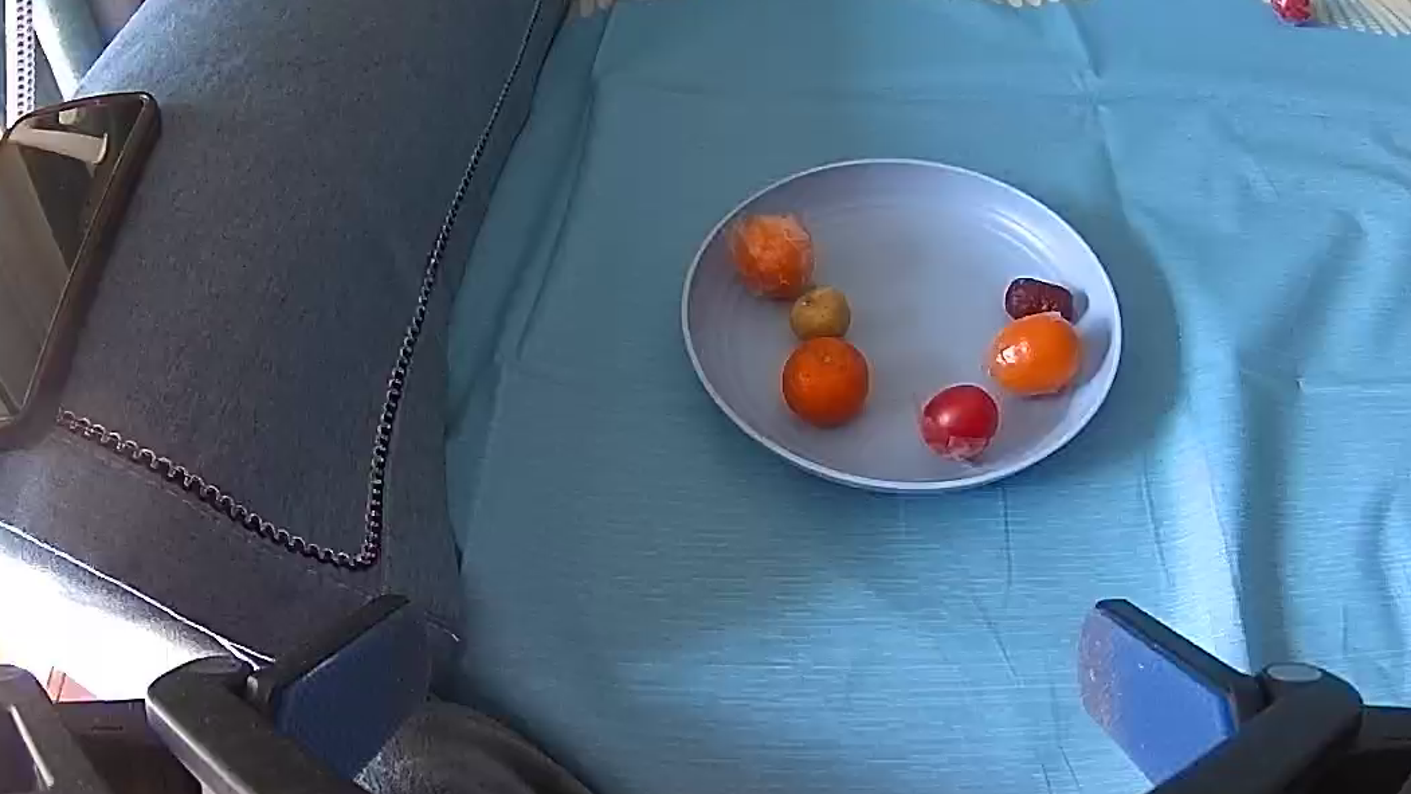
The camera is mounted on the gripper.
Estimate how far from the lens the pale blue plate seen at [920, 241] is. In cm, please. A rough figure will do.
49 centimetres.
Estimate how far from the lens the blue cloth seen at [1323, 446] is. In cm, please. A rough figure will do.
41 centimetres.
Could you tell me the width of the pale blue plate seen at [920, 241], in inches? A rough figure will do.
8 inches.
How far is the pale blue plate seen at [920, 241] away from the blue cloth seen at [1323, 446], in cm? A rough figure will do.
22 centimetres.
